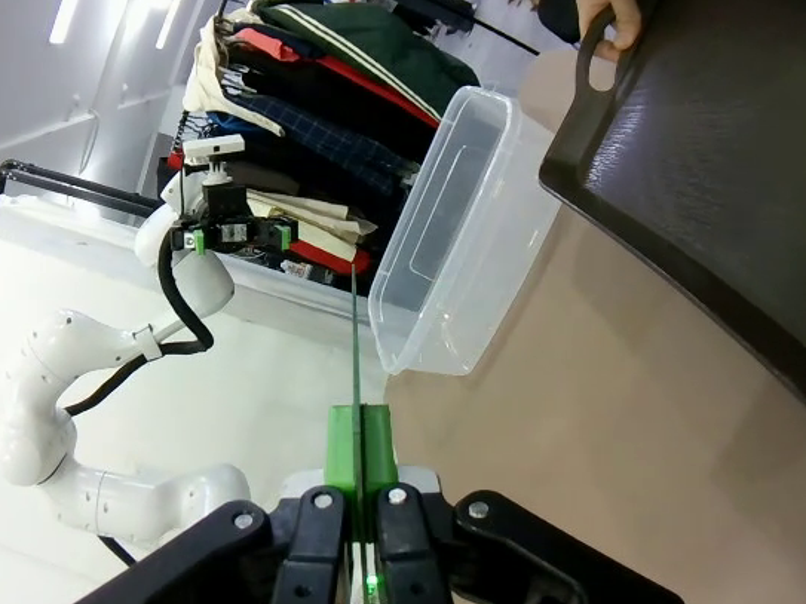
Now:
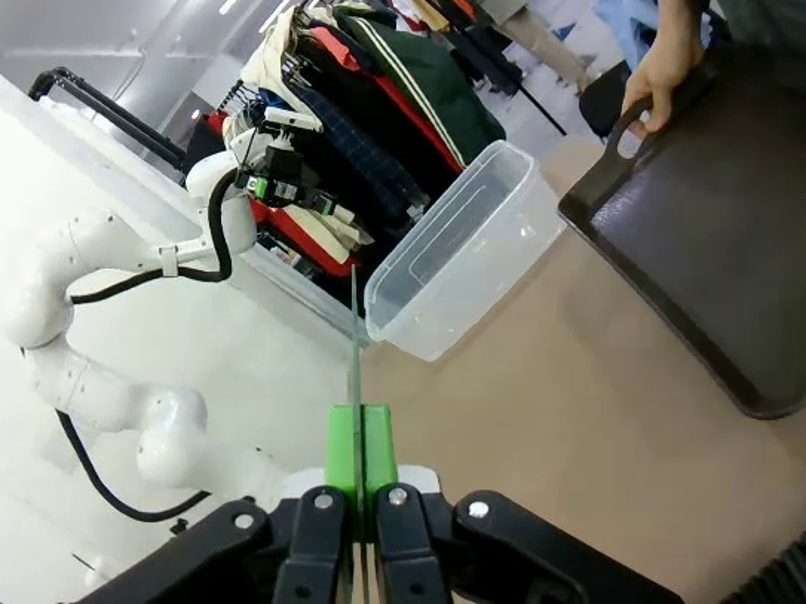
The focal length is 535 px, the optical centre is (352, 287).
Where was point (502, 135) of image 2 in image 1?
[470, 76]
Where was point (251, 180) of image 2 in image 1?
[187, 237]
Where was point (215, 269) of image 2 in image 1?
[195, 338]
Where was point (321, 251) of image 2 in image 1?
[327, 255]
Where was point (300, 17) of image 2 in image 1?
[222, 25]
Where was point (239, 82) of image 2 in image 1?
[185, 113]
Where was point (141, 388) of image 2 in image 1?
[168, 486]
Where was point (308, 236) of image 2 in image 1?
[307, 244]
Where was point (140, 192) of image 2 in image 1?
[124, 257]
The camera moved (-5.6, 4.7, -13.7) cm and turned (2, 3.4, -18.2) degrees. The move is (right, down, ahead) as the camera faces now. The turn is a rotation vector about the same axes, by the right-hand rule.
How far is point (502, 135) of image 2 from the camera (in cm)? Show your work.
In image 1: (470, 76)
Lens distortion: too large to triangulate
Estimated depth ≈ 181.6 cm
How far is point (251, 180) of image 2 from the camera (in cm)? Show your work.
In image 1: (187, 237)
Lens distortion: small
Without the rotation = (187, 237) rotated by (-2, -3.4, 18.2) degrees = (174, 200)
Disparity in x = 174 - 251 = -77 px
Pixels from centre = 174 - 352 = -178 px
Depth = (focal length * move right - pixels from centre * move ahead) / disparity = (535 * (-5.6) - (-178) * (-13.7)) / (-77) = (-2996 - 2438.6) / (-77) = -5434.6 / (-77) = 70.6 cm
